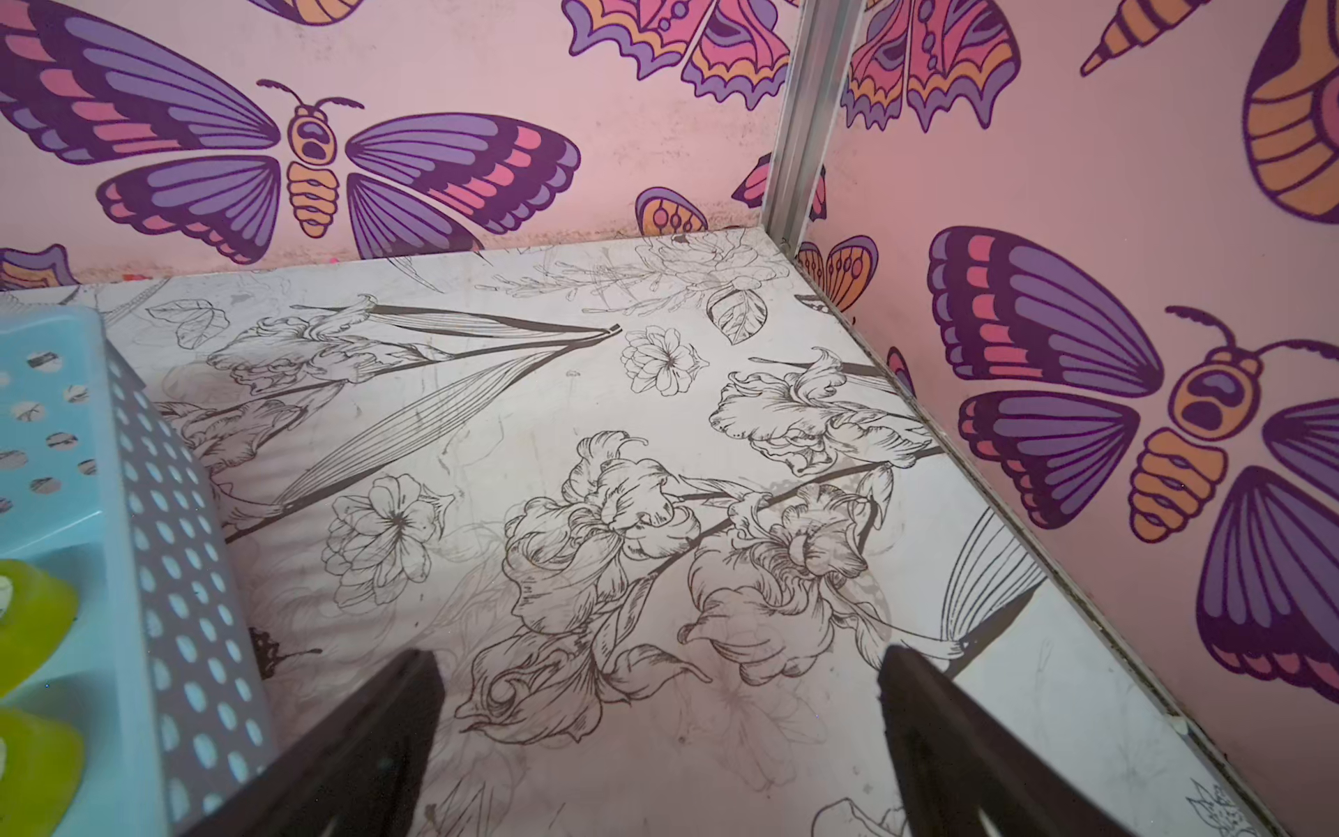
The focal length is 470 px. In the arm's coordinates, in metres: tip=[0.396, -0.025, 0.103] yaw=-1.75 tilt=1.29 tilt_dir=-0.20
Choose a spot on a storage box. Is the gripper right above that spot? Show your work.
Storage box: at (180, 545)
Where the gripper would land: (642, 789)
Gap right in the image ~ -0.153 m
Gap up in the image ~ 0.047 m
Image right, in the arm's axes = (cos(yaw), sin(yaw)) = (cos(-1.75), sin(-1.75)) = (-0.178, -0.984)
Image up, in the arm's axes = (-sin(yaw), cos(yaw)) = (0.984, -0.178)
Move = gap right * image right + gap up * image up = -0.153 * (-0.178, -0.984) + 0.047 * (0.984, -0.178) = (0.073, 0.142) m
New position = tip + move = (0.396, -0.025) + (0.073, 0.142) = (0.469, 0.117) m
Length of the move = sqrt(0.073**2 + 0.142**2) = 0.160 m
Lined up (within 0.02 m)? 0.160 >= 0.02, so no
